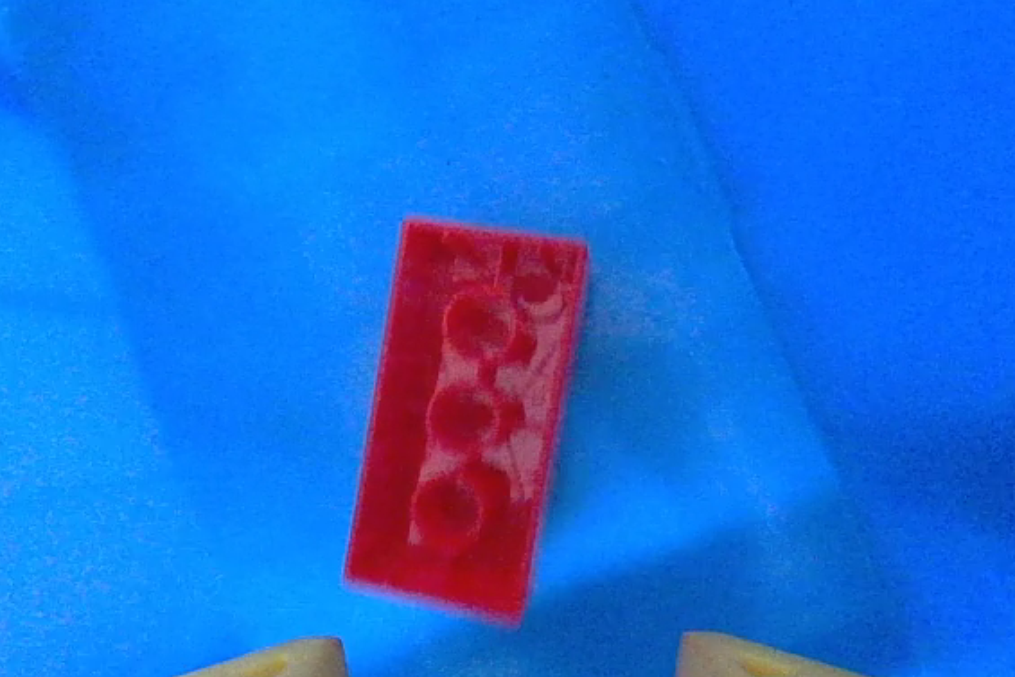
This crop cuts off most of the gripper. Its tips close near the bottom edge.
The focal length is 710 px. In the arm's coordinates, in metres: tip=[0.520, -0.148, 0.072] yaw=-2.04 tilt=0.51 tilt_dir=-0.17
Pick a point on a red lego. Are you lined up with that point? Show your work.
Red lego: at (485, 302)
Spot straight below the gripper: (546, 598)
Offset right in the picture ≈ -0.007 m
Offset up in the picture ≈ 0.055 m
Picture right, in the arm's axes = (cos(yaw), sin(yaw)) = (cos(-2.04), sin(-2.04)) = (-0.452, -0.892)
Picture up, in the arm's axes = (-sin(yaw), cos(yaw)) = (0.892, -0.452)
Move = offset right × picture right + offset up × picture up = -0.007 × (-0.452, -0.892) + 0.055 × (0.892, -0.452) = (0.052, -0.019) m
Target = tip + move = (0.520, -0.148) + (0.052, -0.019) = (0.572, -0.167) m
Distance to move = √(0.052² + (-0.019)²) = 0.055 m
Lined up (within 0.02 m)? 0.055 ≥ 0.02, so no
